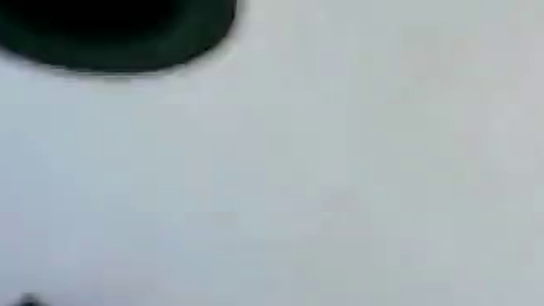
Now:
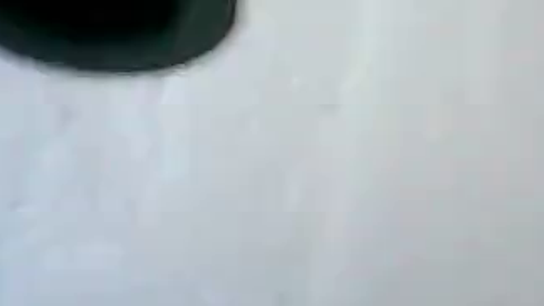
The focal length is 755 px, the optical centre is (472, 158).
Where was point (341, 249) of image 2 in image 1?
out of view
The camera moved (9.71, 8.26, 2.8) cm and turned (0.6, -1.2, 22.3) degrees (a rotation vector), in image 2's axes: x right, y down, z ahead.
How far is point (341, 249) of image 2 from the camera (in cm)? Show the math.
In image 1: out of view, so can't triangulate
Estimated depth: about 25.2 cm
